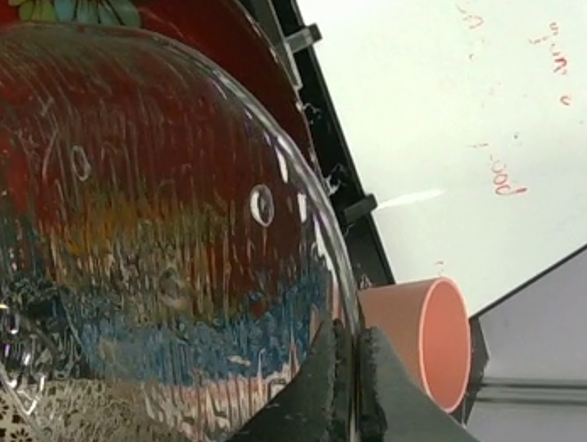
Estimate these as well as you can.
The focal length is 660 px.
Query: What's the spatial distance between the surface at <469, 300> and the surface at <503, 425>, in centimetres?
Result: 29.1cm
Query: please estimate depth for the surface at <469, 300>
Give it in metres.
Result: 0.630m, roughly.
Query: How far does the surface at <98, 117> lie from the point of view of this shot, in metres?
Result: Roughly 0.179m.
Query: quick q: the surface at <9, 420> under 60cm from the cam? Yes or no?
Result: Yes
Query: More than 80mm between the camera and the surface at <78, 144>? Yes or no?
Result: Yes
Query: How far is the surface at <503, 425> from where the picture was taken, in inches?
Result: It's 32.6in away.
